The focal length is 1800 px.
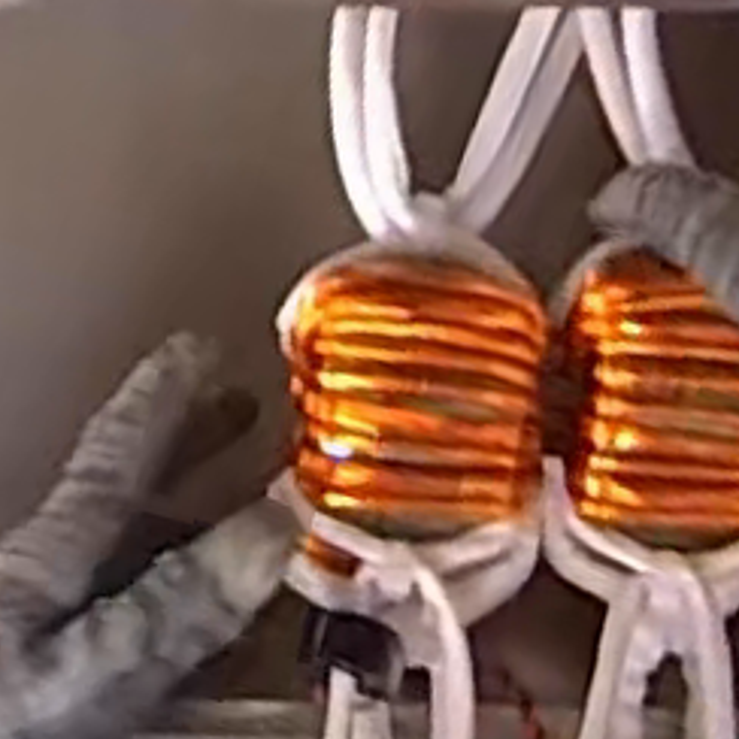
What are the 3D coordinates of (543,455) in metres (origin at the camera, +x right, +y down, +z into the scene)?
(0.044, 0.022, 0.458)

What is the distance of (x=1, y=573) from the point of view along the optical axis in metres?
0.42

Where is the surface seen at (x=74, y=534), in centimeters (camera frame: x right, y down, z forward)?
(-7.1, 3.9, 42.6)

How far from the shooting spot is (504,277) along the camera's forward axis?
479 millimetres

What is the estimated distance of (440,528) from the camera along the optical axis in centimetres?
45.3

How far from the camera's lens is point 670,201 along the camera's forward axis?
17.64 inches

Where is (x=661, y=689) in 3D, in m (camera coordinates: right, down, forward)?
(0.076, 0.083, 0.468)

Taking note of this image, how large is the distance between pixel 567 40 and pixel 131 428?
175mm

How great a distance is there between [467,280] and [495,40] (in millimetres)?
78

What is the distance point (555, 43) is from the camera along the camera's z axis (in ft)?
1.73

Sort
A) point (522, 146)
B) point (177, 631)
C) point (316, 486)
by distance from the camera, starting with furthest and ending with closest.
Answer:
point (522, 146) → point (316, 486) → point (177, 631)

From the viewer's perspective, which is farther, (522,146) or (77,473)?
(522,146)

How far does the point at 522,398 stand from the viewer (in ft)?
1.49

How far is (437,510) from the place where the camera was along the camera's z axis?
452mm

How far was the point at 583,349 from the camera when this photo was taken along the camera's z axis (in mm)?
453

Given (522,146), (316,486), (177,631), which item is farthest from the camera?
(522,146)

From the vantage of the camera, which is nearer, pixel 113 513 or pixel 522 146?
pixel 113 513

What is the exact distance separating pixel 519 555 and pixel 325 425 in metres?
0.06

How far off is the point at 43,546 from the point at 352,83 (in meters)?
0.16

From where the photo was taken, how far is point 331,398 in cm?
44.2

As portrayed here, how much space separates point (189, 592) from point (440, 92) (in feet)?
0.55

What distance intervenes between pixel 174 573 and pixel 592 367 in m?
0.12
